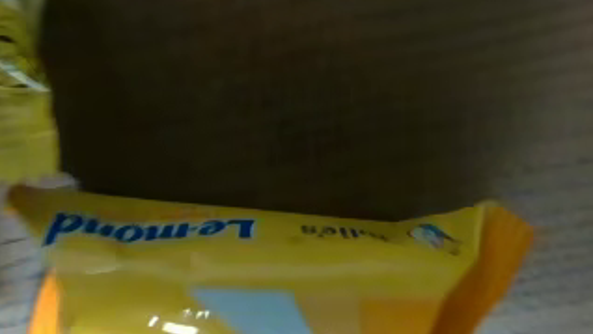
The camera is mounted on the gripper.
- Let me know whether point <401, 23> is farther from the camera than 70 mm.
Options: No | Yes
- Yes
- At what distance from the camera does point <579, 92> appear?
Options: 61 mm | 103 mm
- 103 mm
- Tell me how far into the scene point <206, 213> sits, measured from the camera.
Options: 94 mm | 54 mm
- 94 mm
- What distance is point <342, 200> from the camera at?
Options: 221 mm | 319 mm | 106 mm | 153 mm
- 106 mm
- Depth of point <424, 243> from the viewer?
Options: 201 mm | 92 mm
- 92 mm
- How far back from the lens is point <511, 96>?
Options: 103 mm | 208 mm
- 103 mm
